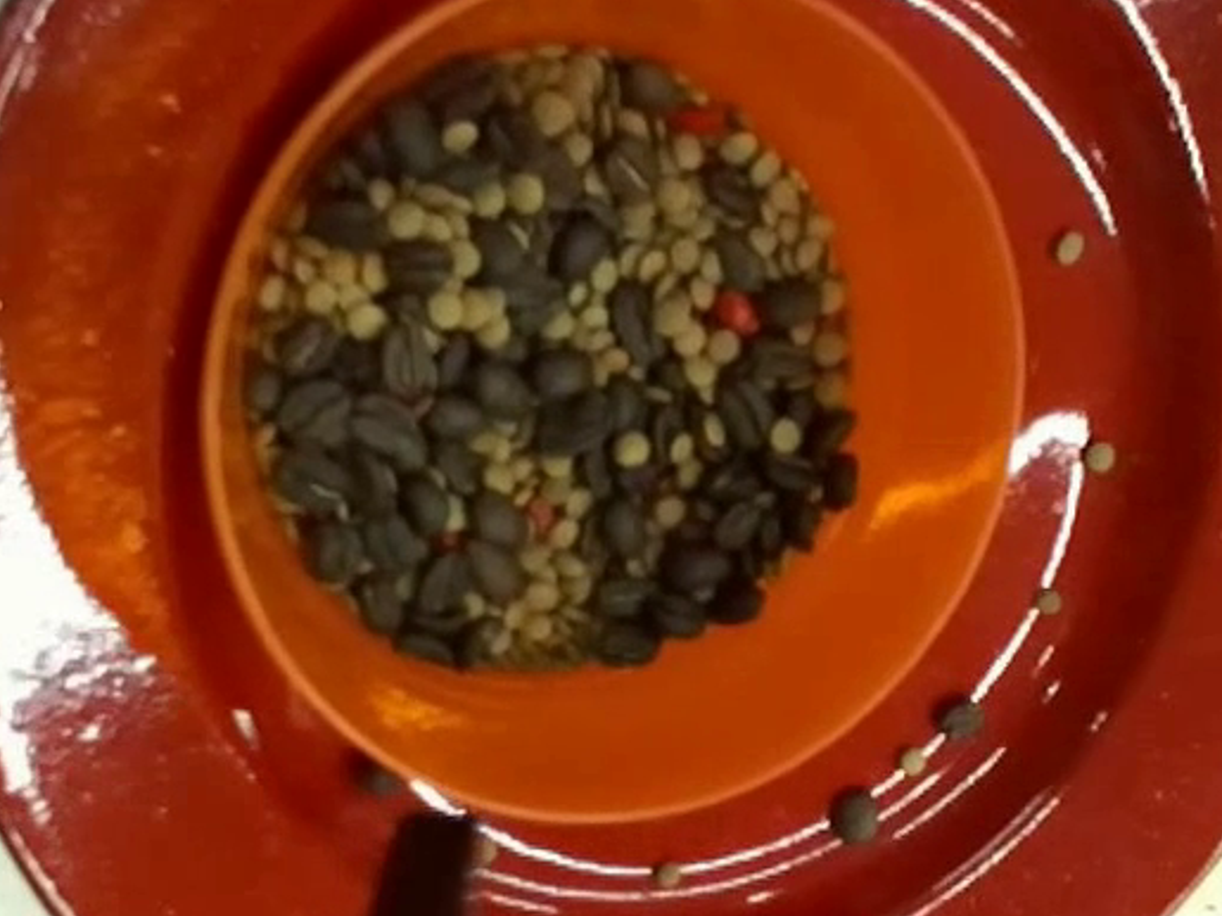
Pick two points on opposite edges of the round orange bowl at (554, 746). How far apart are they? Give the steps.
True size ≈ 13.3 cm
Edges: (202, 389), (1021, 389)
Size in pixels = 1021 - 202 = 819 px
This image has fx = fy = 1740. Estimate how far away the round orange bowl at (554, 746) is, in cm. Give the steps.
Distance from the camera = focal length * true size / size in pixels = 1740 * 13.3 / 819 = 28.3 cm
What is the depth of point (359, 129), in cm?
24.4
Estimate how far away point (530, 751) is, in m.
0.271
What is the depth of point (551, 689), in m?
0.275
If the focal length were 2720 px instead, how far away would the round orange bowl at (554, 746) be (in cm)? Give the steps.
Distance from the camera = focal length * true size / size in pixels = 2720 * 13.3 / 819 = 44.2 cm
